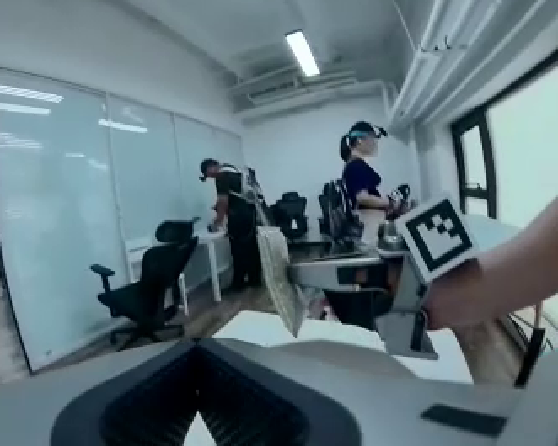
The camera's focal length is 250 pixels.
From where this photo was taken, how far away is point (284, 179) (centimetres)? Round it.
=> The camera is 488 centimetres from point (284, 179).
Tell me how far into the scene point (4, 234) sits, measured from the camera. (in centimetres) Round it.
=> It's roughly 107 centimetres from the lens.
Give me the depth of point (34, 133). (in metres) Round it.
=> Close to 1.28 metres.
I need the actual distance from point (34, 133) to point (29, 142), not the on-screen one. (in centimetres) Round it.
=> The distance is about 9 centimetres.
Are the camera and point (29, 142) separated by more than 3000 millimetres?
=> No
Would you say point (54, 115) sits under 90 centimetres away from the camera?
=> No
